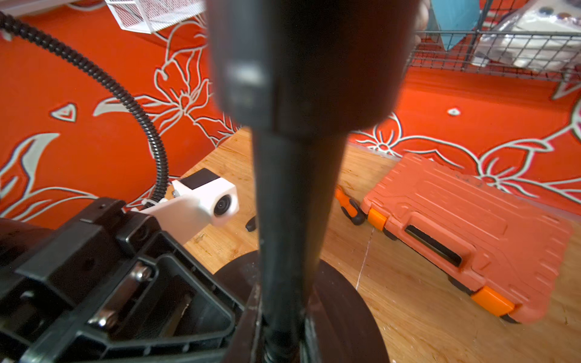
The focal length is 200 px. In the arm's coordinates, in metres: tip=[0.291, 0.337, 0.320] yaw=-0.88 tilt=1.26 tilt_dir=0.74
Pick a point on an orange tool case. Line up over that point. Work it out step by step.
Orange tool case: pixel (491, 240)
Going straight down, the gripper lands at: (285, 293)
Offset right in the image ≈ 0.303 m
Offset up in the image ≈ 0.140 m
Image right, in the arm's axes = (cos(yaw), sin(yaw)) = (cos(-0.88), sin(-0.88)) = (0.637, -0.771)
Image up, in the arm's axes = (-sin(yaw), cos(yaw)) = (0.771, 0.637)
Move = offset right × image right + offset up × image up = 0.303 × (0.637, -0.771) + 0.140 × (0.771, 0.637) = (0.301, -0.144) m
Target = tip + move = (0.291, 0.337) + (0.301, -0.144) = (0.592, 0.193) m
Length of the move = √(0.301² + (-0.144)²) = 0.334 m
Lined up before moving (within 0.02 m)? 0.334 ≥ 0.02, so no
